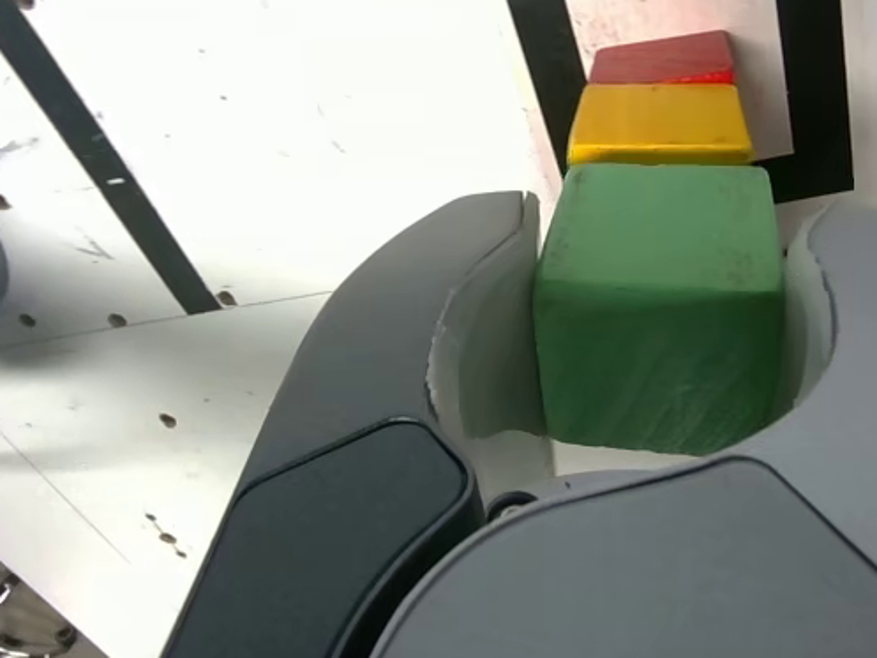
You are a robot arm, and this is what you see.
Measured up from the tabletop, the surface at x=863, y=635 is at nineteen centimetres.
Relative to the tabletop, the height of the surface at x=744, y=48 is zero centimetres.
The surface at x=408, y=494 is eighteen centimetres above the tabletop.
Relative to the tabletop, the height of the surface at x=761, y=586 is nineteen centimetres.
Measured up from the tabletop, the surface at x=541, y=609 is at nineteen centimetres.
